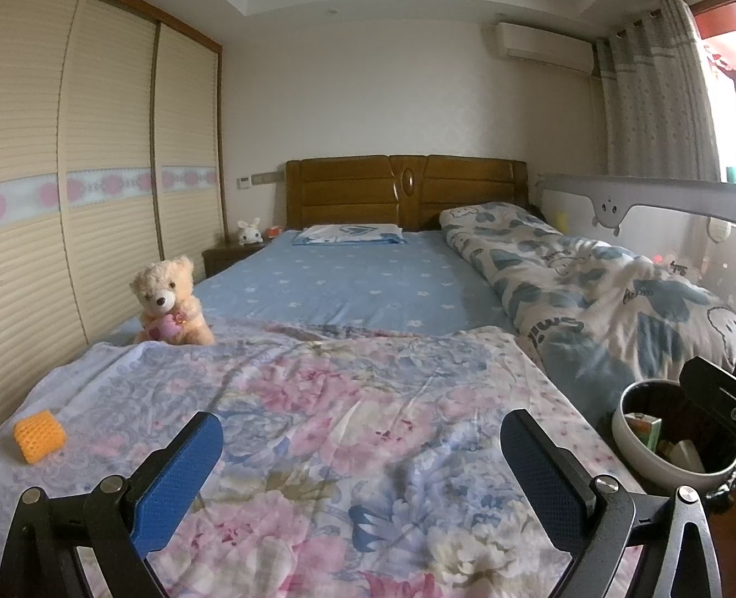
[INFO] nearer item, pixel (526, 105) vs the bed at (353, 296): bed at (353, 296)
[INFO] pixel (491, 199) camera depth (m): 2.27
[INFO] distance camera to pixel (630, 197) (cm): 108
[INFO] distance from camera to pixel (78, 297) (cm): 116
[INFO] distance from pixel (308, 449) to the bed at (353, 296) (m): 0.76
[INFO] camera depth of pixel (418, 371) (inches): 18
